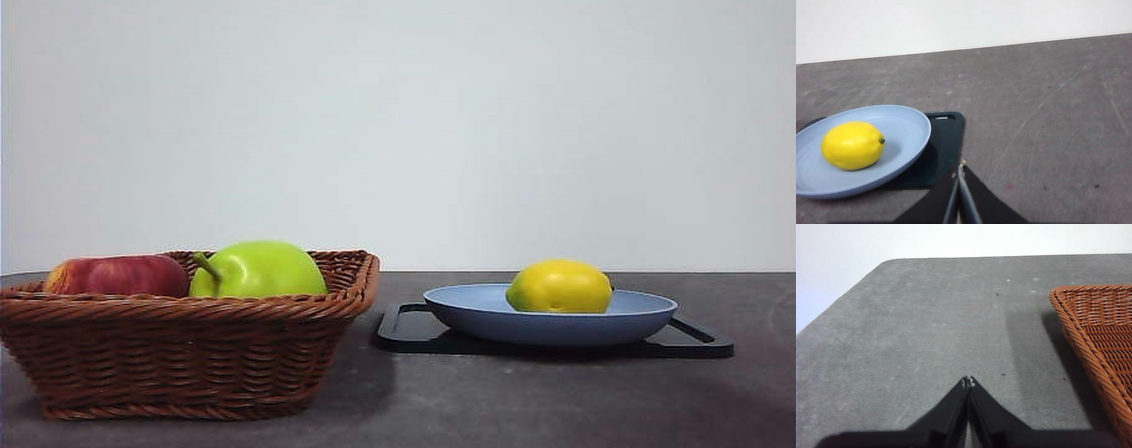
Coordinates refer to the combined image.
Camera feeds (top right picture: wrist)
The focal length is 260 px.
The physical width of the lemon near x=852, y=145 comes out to 7.4 cm.
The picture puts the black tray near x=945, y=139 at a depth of 37.2 cm.
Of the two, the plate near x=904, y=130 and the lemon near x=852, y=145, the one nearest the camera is the lemon.
